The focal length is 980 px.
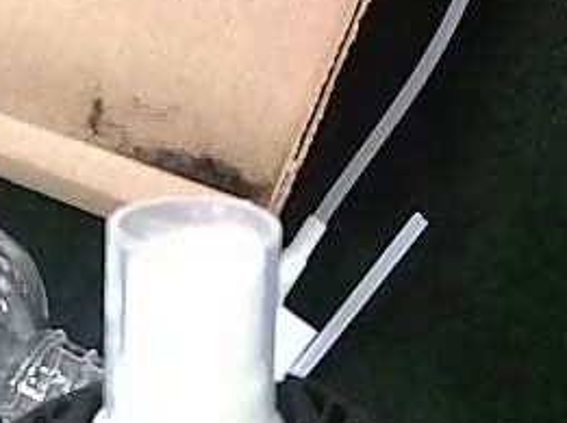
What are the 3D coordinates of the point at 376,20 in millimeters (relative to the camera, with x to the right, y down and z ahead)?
(19, -39, 208)

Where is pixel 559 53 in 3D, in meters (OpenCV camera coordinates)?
(0.056, -0.032, 0.208)

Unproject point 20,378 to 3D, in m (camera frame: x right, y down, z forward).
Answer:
(-0.046, 0.029, 0.169)

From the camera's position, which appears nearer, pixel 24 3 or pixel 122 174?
pixel 122 174

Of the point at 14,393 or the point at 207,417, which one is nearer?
the point at 207,417

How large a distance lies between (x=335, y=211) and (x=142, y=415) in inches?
3.79

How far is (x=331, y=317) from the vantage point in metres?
0.199

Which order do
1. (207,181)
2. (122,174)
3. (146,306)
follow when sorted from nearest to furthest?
(146,306) → (122,174) → (207,181)

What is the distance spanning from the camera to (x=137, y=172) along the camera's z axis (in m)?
0.153

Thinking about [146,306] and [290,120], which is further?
[290,120]

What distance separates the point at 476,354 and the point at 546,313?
0.016m

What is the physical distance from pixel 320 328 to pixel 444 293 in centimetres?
2.6

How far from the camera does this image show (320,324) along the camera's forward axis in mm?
199

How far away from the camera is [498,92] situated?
20.6 cm

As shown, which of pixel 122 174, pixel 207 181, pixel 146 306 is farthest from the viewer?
pixel 207 181

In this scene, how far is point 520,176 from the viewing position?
0.669 ft

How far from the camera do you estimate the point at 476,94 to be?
0.677 ft

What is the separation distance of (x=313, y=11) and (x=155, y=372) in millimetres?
114

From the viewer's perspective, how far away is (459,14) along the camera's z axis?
0.684ft

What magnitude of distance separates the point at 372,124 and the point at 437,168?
0.63 inches

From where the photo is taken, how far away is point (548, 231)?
20.2cm

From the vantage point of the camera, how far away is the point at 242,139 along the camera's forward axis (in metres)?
0.202

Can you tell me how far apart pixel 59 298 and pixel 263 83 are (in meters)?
0.061
